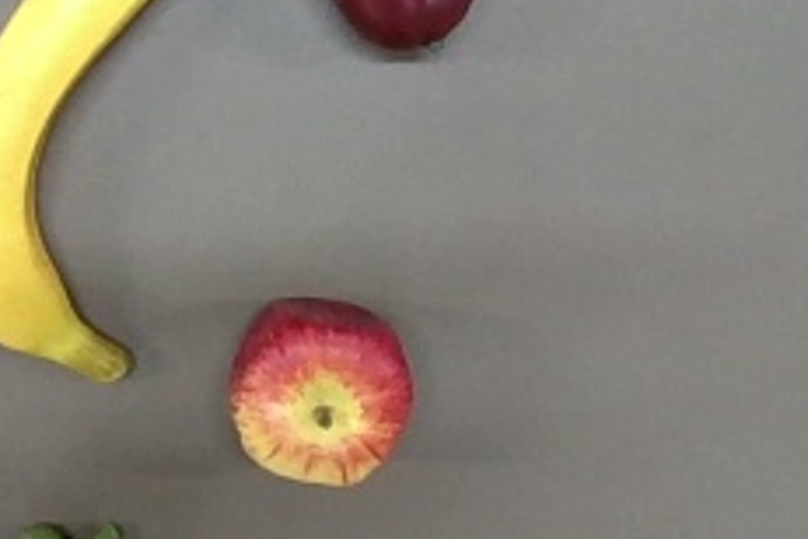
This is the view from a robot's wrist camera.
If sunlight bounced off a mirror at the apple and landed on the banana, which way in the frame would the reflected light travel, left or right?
left
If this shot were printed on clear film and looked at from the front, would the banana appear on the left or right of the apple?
left
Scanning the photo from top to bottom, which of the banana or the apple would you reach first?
the banana
